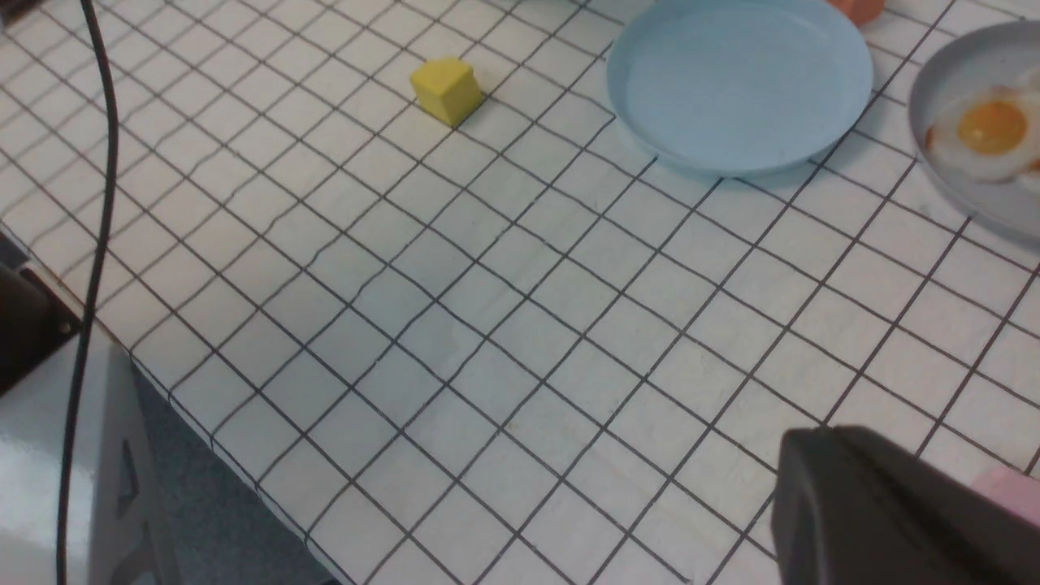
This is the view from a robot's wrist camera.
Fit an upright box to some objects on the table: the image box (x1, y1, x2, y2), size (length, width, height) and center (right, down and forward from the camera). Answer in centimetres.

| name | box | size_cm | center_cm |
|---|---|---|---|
| yellow cube | [410, 58, 483, 127] | [3.9, 3.8, 3.4] | [-5.7, -15.4, 57.4] |

